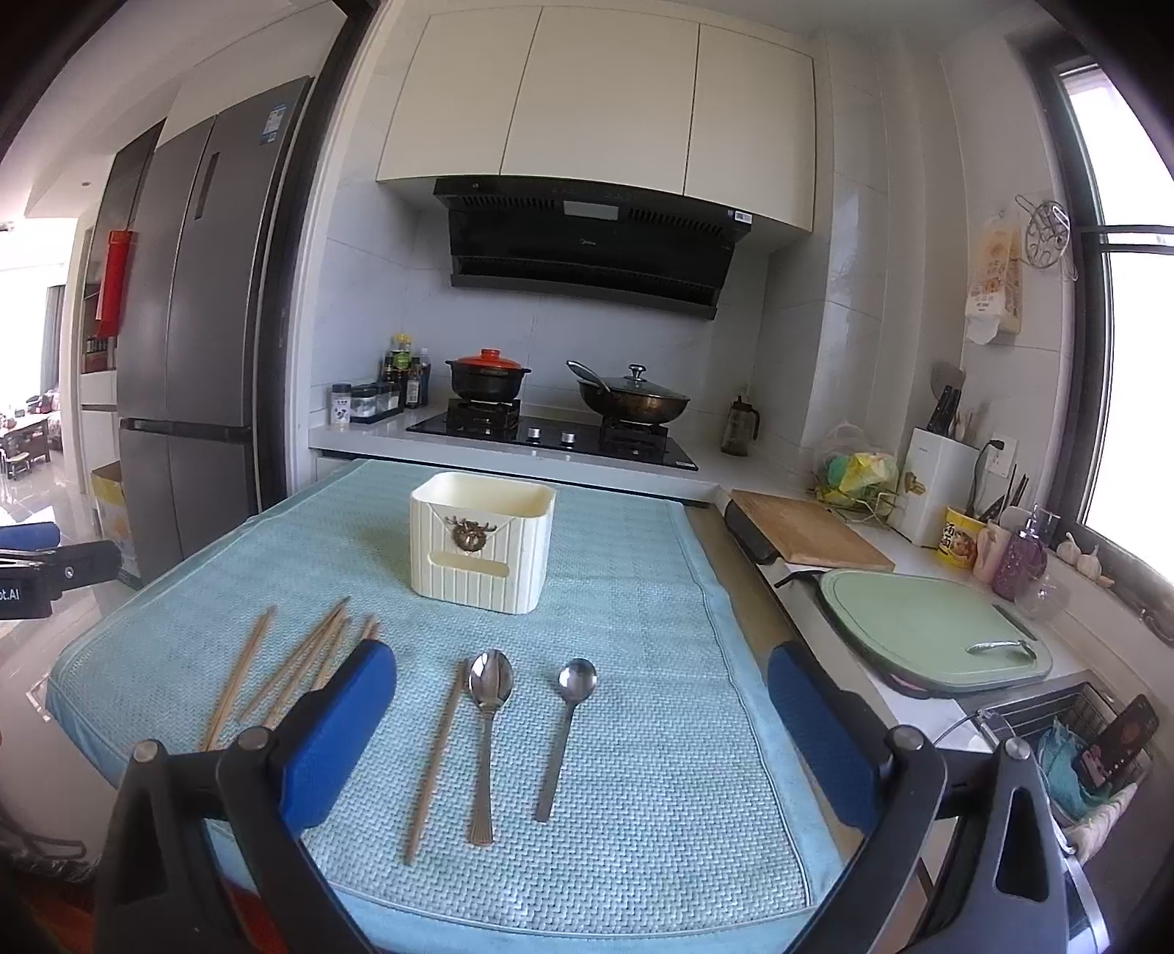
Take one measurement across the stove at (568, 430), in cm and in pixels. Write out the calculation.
True size ≈ 71.0 cm
Endpoints: (445, 413), (679, 446)
Size in pixels = √((679 - 445)² + (446 - 413)²) = 236 px
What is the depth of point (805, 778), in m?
0.315
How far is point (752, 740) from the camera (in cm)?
36.5
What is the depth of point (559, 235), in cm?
119.6
